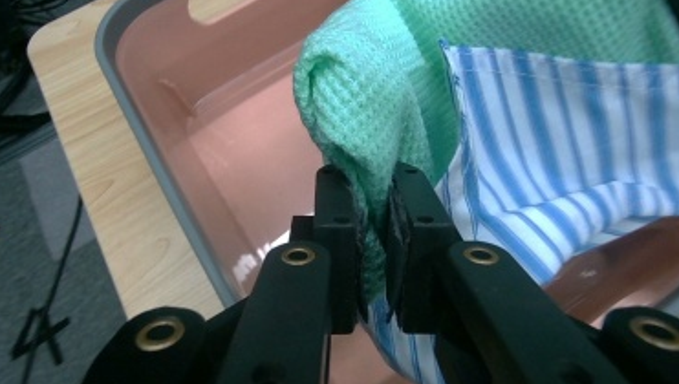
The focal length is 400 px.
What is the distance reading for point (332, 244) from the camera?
82 millimetres

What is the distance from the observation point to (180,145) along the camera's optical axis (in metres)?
0.250

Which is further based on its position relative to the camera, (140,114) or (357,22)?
(140,114)

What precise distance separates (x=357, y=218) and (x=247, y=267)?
144 mm

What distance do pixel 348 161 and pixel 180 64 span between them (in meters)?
0.204

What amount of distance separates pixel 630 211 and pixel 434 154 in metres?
0.065

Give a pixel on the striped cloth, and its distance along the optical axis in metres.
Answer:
[582,154], 0.130 metres

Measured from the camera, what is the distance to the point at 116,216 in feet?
0.860

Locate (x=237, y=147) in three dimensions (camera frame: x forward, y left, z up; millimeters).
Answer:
(272, 70, 30)

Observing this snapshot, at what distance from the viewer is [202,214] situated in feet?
0.594

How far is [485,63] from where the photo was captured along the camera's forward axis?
12.9 centimetres

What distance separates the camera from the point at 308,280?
6.8cm

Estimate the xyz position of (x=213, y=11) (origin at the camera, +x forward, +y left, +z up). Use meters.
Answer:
(0.249, 0.079, 0.112)

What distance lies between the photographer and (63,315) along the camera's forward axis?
93.2 cm

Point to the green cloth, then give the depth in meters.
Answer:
[381,99], 0.097 meters

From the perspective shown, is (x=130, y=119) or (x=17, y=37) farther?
(x=17, y=37)

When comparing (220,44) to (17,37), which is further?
(17,37)

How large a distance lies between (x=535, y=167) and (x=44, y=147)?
136.6cm

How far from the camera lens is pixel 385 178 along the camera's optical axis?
0.100m
